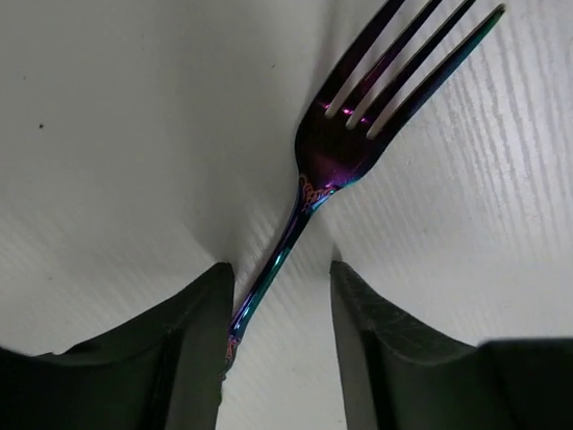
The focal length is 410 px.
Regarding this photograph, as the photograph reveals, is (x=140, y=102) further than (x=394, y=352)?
Yes

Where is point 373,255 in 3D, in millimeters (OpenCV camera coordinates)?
(31, 14, 143)

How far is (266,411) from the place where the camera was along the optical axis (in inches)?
7.55

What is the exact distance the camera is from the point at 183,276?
0.151m

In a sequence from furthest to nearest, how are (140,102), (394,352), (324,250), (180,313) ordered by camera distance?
(324,250), (140,102), (180,313), (394,352)

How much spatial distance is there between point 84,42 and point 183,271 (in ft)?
0.260

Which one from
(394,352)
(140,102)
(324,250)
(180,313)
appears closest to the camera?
(394,352)

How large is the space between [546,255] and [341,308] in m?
0.083

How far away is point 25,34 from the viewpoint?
0.364ft

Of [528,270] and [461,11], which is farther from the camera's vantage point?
[528,270]

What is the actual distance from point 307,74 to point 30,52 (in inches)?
2.99

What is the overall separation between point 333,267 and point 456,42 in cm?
7.4

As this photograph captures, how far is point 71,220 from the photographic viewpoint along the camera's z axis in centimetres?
14.1

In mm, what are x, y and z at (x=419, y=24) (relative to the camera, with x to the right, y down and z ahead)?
(34, -49, 104)

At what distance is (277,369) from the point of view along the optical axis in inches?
6.91

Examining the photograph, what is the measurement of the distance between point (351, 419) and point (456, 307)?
8.5cm

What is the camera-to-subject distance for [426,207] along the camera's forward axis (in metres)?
0.132

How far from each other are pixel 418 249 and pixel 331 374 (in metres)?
0.072

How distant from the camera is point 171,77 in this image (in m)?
0.115

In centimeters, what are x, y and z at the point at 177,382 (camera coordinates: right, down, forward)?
(-2.0, 3.1, 7.5)

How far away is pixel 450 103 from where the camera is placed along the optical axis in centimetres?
11.5

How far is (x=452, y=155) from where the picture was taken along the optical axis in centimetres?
12.3
